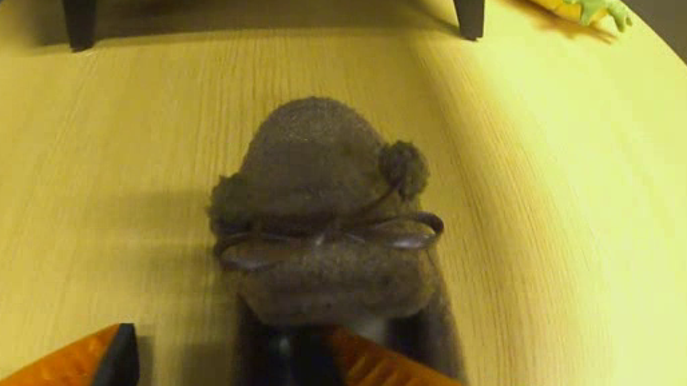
Question: Could you estimate how far pixel [126, 50] is from the camera? In cm, please. A rough figure will do.
Answer: Roughly 29 cm.

Question: Estimate the distance from the camera to pixel [230, 76]. In cm, please. A rough figure will do.
Answer: That's 28 cm.

Question: Any idea how far pixel [393, 103] is from pixel [183, 234]? In cm, please. A rough figure will do.
Answer: Looks like 16 cm.

Question: what is the distance from camera to pixel [55, 98] minus the distance to pixel [183, 234]
In cm, please. A rough figure will do.
Answer: Approximately 5 cm.

Question: How far from the camera would you say pixel [519, 19] is? In cm, please. A rough figure will do.
Answer: The camera is 37 cm from pixel [519, 19].

Question: If you measured from the camera, would pixel [191, 203] or pixel [393, 103] be closer?
Answer: The closer one is pixel [191, 203].

Question: How far would I have to move to get from pixel [519, 19] to pixel [230, 76] in a straight line? In cm, please. A rough figure will do.
Answer: Around 28 cm, point to point.

